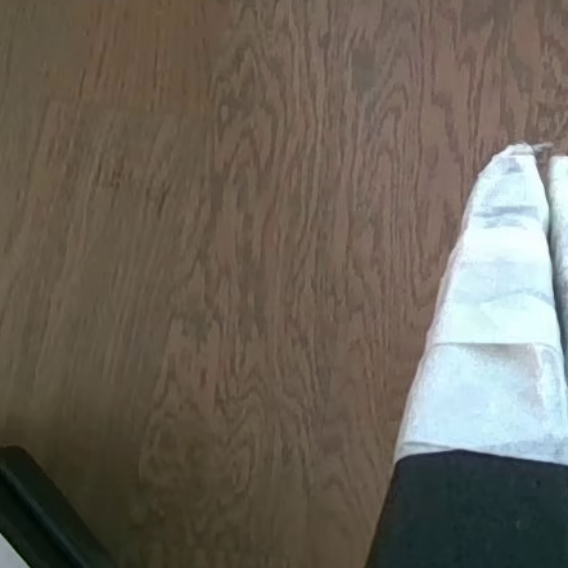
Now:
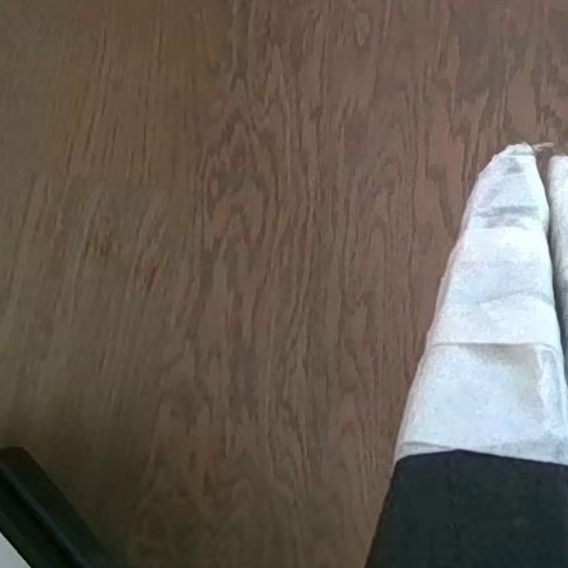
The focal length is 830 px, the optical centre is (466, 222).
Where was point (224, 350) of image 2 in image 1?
[234, 270]
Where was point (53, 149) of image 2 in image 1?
[65, 76]
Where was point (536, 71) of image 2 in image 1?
[540, 1]
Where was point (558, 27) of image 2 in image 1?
out of view
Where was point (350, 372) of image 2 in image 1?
[357, 292]
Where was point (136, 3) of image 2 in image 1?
out of view
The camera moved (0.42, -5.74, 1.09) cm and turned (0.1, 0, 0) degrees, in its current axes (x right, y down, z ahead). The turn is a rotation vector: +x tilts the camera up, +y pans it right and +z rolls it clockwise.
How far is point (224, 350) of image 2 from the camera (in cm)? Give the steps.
In image 1: (234, 270)
Lens distortion: small
Without the rotation = (234, 270) rotated by (-0.1, 0, 0) degrees = (234, 271)
Disparity in y = 271 − 350 = -79 px
Pixels from centre = 271 − 222 = 49 px
Depth = (focal length × move down − pixels from centre × move ahead) ÷ disparity = (830 × (-5.74) − 49 × 1.09) ÷ (-79) = (-4764.2 − 53.41) ÷ (-79) = -4817.61 ÷ (-79) = 61.0 cm
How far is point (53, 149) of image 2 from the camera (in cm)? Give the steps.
In image 1: (65, 76)
Lens distortion: small
Without the rotation = (65, 76) rotated by (-0.1, 0, 0) degrees = (65, 77)
Disparity in y = 77 − 149 = -72 px
Pixels from centre = 77 − 222 = -145 px
Depth = (focal length × move down − pixels from centre × move ahead) ÷ disparity = (830 × (-5.74) − (-145) × 1.09) ÷ (-72) = (-4764.2 − (-158.05)) ÷ (-72) = -4606.15 ÷ (-72) = 64.0 cm
